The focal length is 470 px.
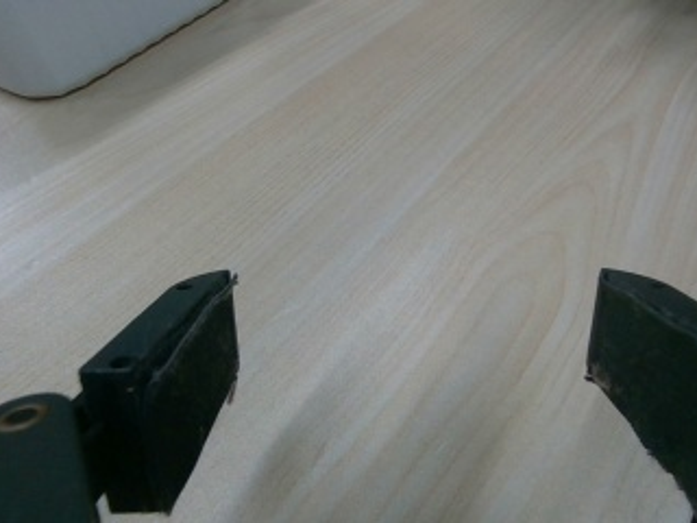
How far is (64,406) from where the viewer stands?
0.065 meters

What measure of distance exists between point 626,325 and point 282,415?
0.088 meters

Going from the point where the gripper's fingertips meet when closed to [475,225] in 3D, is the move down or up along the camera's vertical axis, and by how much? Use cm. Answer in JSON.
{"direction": "up", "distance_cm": 2.0}

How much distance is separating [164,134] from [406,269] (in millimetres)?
118

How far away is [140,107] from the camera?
21.1 cm

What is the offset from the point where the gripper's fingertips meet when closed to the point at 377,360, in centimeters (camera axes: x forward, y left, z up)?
(2.5, 0.8, -2.1)

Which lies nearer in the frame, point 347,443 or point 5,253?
point 347,443

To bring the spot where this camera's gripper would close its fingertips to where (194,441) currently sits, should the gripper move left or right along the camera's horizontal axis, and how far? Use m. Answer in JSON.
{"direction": "left", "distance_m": 0.042}

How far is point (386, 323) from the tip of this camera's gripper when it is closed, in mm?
34

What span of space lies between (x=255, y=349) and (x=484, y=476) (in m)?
0.072

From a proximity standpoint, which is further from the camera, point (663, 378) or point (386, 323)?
point (386, 323)

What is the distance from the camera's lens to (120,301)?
15.2 cm

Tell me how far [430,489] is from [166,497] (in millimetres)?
69

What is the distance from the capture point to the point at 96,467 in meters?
0.066

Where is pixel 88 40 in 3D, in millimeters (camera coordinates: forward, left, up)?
(207, 110, 94)

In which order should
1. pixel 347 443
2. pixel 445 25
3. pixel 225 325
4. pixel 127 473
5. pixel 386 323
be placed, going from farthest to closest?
pixel 445 25, pixel 386 323, pixel 347 443, pixel 225 325, pixel 127 473

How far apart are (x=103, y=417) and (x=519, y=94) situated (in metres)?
0.209

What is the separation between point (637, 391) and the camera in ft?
0.261

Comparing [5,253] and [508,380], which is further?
[5,253]

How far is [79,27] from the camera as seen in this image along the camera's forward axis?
0.659 feet

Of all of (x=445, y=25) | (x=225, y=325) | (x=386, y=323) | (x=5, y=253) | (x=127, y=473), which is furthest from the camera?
(x=445, y=25)

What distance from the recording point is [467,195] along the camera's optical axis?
17.6 cm

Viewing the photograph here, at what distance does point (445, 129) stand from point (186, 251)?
0.377ft

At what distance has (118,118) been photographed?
20.6 cm

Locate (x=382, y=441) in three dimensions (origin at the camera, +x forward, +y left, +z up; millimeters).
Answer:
(124, -9, -47)

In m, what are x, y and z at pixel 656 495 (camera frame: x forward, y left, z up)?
(0.113, -0.077, -0.059)

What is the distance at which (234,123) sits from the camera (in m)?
0.203
